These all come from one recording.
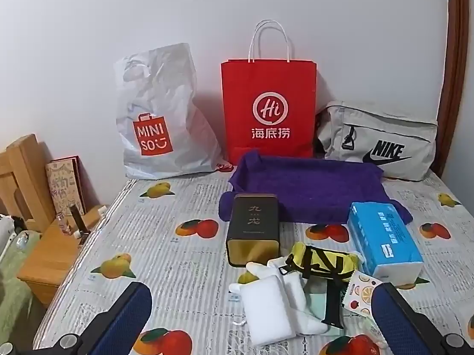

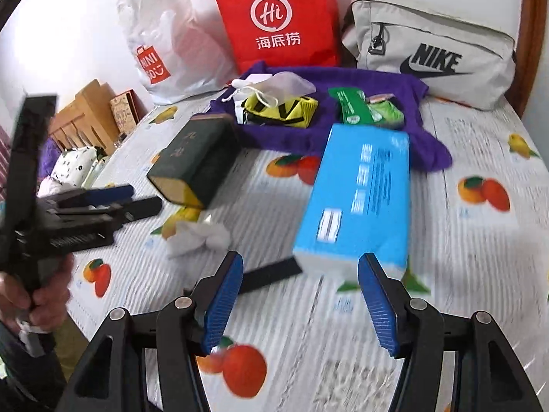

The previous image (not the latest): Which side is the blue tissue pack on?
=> Right.
